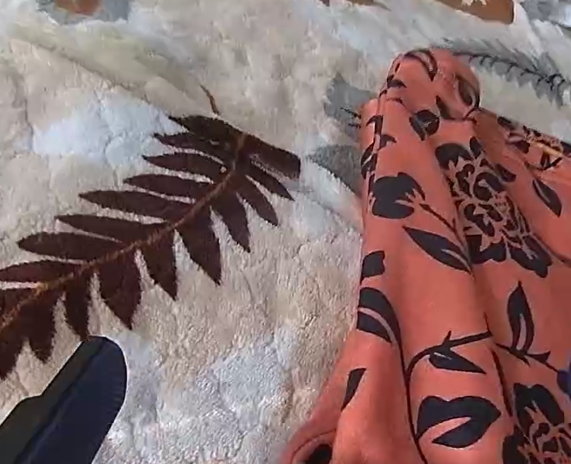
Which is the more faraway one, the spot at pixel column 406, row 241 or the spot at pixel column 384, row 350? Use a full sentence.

Seen from the camera, of the spot at pixel column 406, row 241 and the spot at pixel column 384, row 350 the further one is the spot at pixel column 406, row 241.

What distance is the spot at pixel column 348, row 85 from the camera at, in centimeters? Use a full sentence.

The distance from the camera to the spot at pixel column 348, row 85 comes out to 30.1cm.

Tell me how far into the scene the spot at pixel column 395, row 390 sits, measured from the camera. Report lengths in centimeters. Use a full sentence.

From where the picture was taken, the spot at pixel column 395, row 390 is about 15.2cm away.

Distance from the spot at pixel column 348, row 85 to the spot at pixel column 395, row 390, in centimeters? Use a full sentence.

distance from the spot at pixel column 395, row 390 to the spot at pixel column 348, row 85 is roughly 20.2cm

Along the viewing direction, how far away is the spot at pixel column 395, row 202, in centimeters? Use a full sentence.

The distance from the camera to the spot at pixel column 395, row 202 is 19.9cm.

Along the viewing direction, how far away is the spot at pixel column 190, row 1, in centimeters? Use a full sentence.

The estimated depth of the spot at pixel column 190, row 1 from the camera is 29.7cm.

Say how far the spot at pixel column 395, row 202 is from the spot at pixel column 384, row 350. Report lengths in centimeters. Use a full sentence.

From the spot at pixel column 395, row 202 to the spot at pixel column 384, row 350 it is 6.5cm.

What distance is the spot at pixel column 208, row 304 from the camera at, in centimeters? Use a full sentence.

The camera is separated from the spot at pixel column 208, row 304 by 18.9cm.

